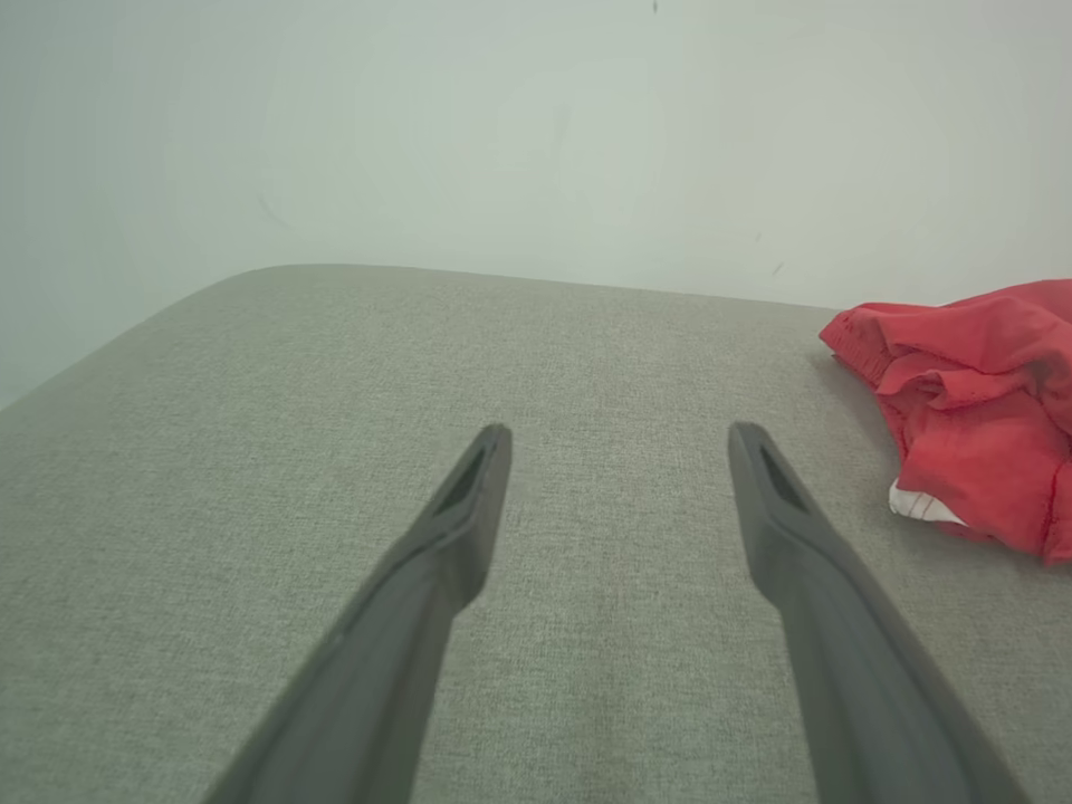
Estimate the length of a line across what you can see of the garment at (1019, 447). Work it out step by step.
True size ~ 13.8 cm
Edge pixels: (959, 302), (1067, 562)
Size in pixels = sqrt((1067 - 959)**2 + (562 - 302)**2) = 282 px
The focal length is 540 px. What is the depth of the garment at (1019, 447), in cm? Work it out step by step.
Distance = focal length * true size / size in pixels = 540 * 13.8 / 282 = 26.4 cm
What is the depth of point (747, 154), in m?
0.59
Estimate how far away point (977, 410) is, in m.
0.26
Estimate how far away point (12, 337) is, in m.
0.64
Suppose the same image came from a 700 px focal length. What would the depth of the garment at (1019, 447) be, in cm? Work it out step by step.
Distance = focal length * true size / size in pixels = 700 * 13.8 / 282 = 34.3 cm
